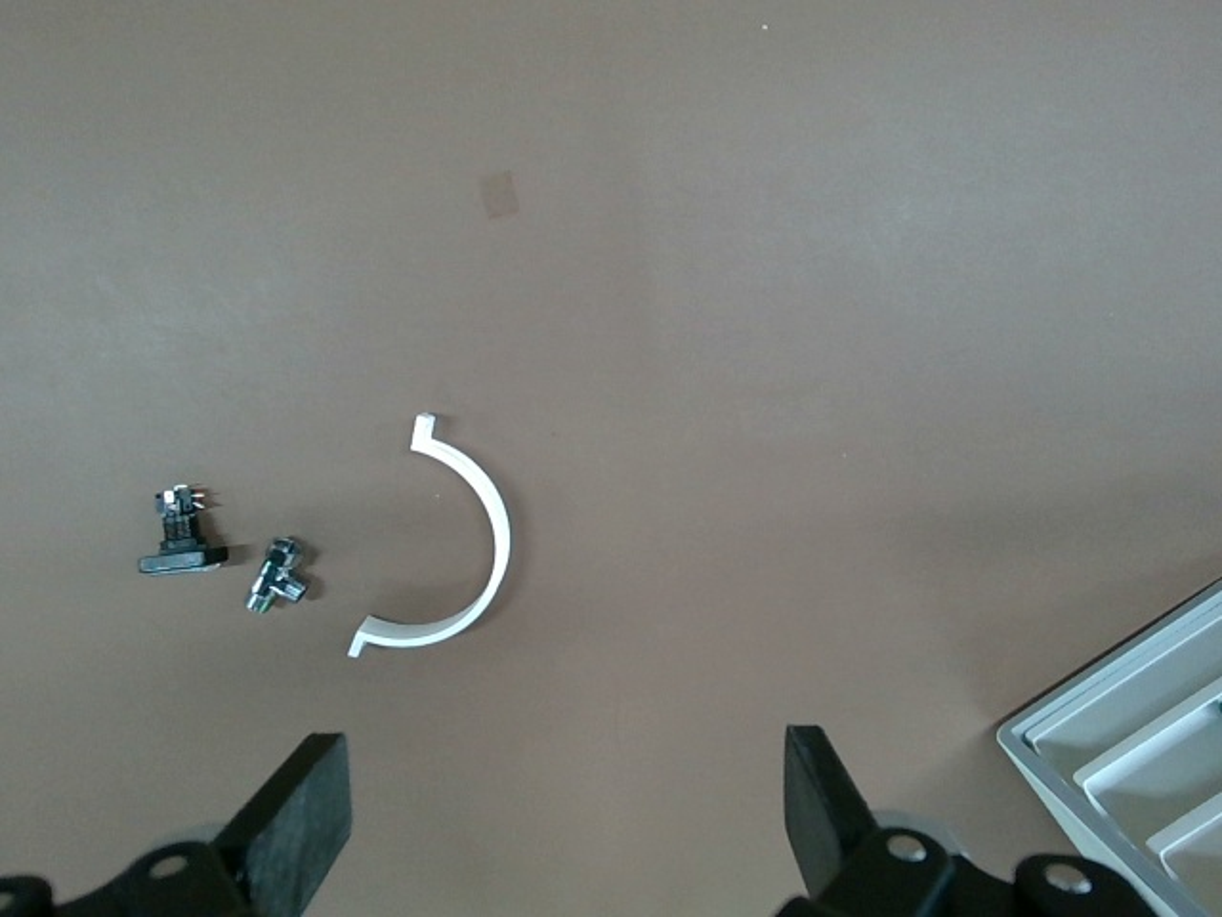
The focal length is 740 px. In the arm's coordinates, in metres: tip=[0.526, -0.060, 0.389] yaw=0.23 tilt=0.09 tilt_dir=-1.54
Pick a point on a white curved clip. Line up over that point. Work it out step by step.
White curved clip: at (379, 631)
Spot straight below the gripper: (612, 457)
Offset right in the image ≈ -0.181 m
Offset up in the image ≈ -0.129 m
Image right, in the arm's axes = (cos(yaw), sin(yaw)) = (cos(0.23), sin(0.23)) = (0.974, 0.228)
Image up, in the arm's axes = (-sin(yaw), cos(yaw)) = (-0.228, 0.974)
Move = offset right · image right + offset up · image up = -0.181 · (0.974, 0.228) + (-0.129) · (-0.228, 0.974) = (-0.147, -0.167) m
Goal = tip + move = (0.526, -0.060) + (-0.147, -0.167) = (0.379, -0.227) m
Distance to move = √((-0.147)² + (-0.167)²) = 0.222 m
Lined up already (within 0.02 m)? 0.222 ≥ 0.02, so no
